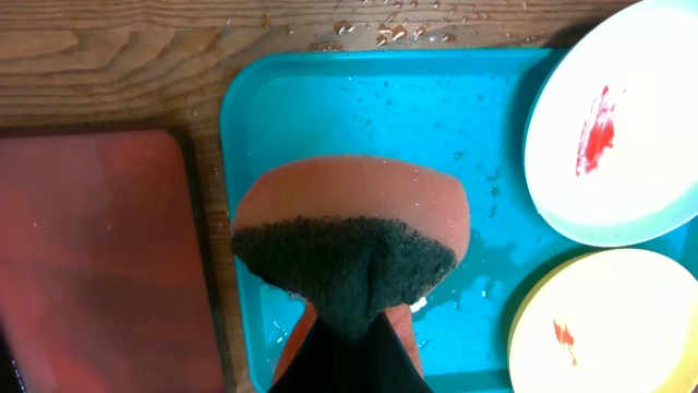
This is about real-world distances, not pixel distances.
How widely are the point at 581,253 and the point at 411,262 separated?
311 mm

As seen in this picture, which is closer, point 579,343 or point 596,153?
point 596,153

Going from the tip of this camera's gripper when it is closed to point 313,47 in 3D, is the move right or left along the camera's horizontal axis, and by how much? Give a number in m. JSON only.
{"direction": "left", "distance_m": 0.026}

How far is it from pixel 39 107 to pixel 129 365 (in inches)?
8.59

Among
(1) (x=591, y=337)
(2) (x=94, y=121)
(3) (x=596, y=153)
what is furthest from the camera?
(1) (x=591, y=337)

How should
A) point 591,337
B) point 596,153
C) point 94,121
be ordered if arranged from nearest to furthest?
1. point 94,121
2. point 596,153
3. point 591,337

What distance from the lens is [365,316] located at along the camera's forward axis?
75mm

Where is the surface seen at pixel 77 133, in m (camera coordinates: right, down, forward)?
(-0.197, -0.046, 0.252)

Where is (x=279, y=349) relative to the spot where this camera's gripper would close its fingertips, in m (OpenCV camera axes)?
(-0.063, 0.102, 0.220)

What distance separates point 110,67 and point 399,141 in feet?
0.703

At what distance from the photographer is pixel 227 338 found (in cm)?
30.8

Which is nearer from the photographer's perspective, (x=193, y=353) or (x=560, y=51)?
(x=560, y=51)

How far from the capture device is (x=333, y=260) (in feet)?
0.237

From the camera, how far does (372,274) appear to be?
73mm

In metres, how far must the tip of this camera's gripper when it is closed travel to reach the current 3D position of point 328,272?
0.029

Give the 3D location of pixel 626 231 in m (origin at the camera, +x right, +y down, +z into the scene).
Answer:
(0.236, 0.029, 0.300)

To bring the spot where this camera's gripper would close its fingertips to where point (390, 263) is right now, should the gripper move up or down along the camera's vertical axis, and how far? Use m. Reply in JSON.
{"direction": "up", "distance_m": 0.020}

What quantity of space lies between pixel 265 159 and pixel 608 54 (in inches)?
10.34

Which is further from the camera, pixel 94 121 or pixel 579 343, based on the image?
pixel 579 343

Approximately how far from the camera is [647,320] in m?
0.328

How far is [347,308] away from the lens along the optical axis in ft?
0.241

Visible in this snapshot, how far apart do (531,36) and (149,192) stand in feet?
1.027

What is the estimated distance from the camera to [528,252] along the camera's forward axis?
31.1 cm

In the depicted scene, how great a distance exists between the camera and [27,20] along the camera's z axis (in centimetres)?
23.6

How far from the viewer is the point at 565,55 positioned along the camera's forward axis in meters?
0.246

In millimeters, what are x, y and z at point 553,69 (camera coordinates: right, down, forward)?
(145, -92, 251)

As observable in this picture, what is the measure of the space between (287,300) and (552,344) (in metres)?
0.247
